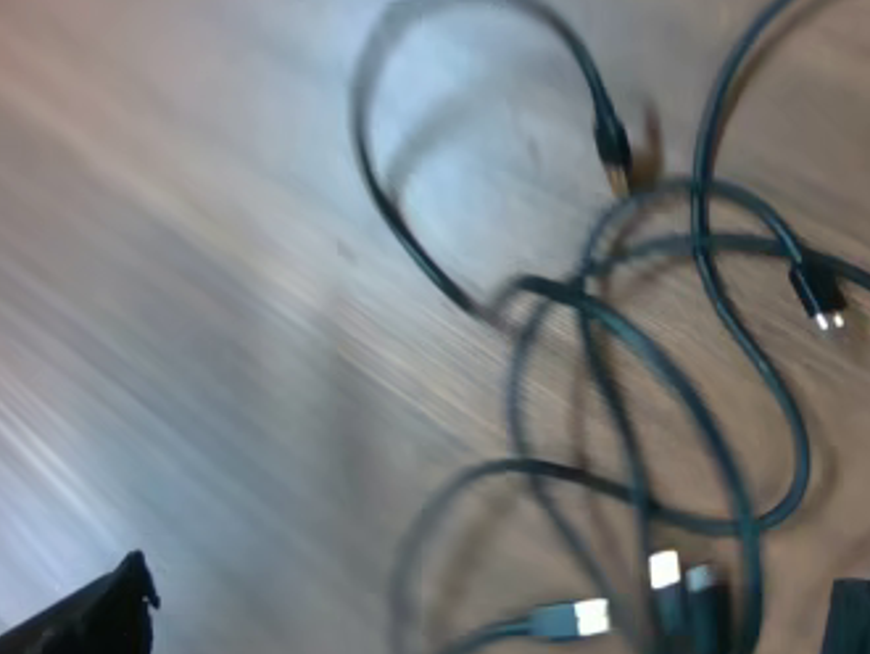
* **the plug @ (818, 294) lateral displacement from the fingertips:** right 12.2 cm
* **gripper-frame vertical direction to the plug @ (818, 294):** down
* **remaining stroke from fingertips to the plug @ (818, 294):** 22.9 cm
